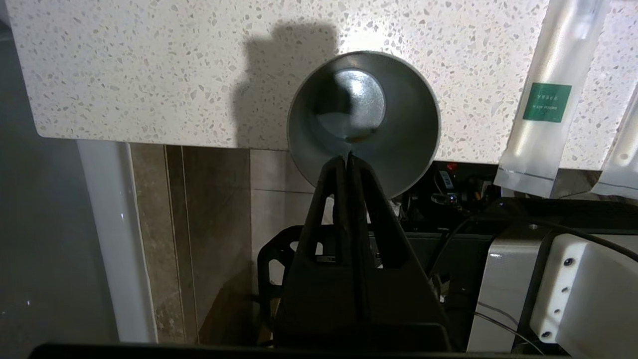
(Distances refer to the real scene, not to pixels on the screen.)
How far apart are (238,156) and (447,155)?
86.7 cm

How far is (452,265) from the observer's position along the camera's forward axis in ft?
1.112

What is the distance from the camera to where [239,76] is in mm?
260

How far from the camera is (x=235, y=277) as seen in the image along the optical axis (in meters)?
1.137

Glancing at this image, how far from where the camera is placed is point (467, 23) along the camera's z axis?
24.1 centimetres

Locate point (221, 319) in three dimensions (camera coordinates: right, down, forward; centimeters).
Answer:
(-30.2, 41.7, 99.6)

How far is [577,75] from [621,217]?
0.260 meters

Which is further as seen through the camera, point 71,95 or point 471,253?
point 471,253

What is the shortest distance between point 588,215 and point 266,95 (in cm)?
40.0

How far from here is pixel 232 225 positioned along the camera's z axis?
1034 millimetres

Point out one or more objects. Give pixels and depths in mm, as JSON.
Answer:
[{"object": "green-marked packet", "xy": [548, 99], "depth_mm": 245}]

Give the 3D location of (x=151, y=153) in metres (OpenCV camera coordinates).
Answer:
(-0.291, -0.053, 0.561)

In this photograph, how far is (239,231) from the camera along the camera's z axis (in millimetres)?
1146

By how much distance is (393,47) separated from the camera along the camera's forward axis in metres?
0.249

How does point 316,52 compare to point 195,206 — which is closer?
point 316,52

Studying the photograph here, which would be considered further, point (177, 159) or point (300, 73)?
point (177, 159)

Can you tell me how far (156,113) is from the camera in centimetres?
27.3

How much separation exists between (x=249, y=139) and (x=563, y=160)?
0.269 m
